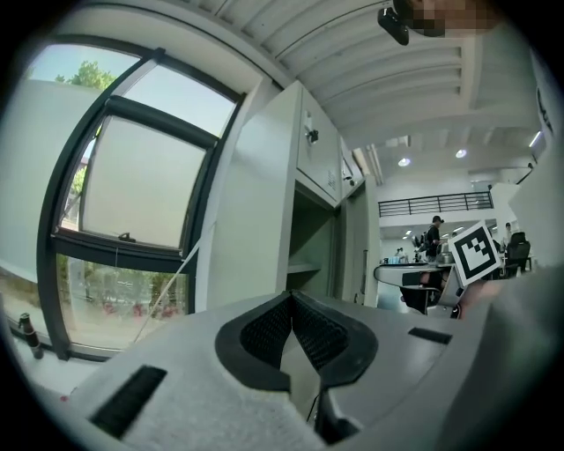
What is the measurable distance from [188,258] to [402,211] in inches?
276.92

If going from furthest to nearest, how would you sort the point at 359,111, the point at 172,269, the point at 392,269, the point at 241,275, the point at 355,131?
the point at 355,131
the point at 359,111
the point at 172,269
the point at 241,275
the point at 392,269

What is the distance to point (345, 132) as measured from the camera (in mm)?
1522

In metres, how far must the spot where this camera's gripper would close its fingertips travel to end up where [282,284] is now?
0.153

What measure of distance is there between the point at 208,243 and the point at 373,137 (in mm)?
2029

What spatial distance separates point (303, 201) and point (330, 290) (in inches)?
12.90

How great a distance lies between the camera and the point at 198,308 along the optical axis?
0.585m

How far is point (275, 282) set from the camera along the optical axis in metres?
0.239

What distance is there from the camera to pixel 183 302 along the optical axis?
636 millimetres

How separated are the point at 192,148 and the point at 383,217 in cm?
673.6

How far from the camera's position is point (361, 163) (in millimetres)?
4560

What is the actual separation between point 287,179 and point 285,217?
8.5 centimetres

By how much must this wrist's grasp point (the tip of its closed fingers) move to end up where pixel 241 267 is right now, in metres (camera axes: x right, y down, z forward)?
(-0.121, 0.055, 0.220)

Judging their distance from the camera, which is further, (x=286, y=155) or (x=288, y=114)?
(x=288, y=114)

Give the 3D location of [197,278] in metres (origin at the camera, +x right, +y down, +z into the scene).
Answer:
(-0.480, 0.292, 0.628)

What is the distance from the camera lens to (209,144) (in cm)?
76.7

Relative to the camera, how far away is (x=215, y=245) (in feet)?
1.636

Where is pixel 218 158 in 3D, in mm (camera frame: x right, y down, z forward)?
(-444, -449, 786)

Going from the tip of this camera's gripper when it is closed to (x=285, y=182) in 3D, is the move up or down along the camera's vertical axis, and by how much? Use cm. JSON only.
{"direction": "up", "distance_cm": 14.5}

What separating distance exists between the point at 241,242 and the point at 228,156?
55.9 cm

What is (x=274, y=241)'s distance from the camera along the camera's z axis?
0.263 m

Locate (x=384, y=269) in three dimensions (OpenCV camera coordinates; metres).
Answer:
(0.162, 0.072, 0.182)

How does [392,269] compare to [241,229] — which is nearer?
[392,269]

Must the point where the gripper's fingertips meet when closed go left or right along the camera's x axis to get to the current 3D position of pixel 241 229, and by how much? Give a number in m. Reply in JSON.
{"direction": "left", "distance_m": 0.134}

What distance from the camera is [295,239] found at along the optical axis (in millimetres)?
595

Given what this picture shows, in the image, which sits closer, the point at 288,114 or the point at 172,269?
the point at 288,114

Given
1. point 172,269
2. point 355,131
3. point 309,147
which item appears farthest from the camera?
point 355,131
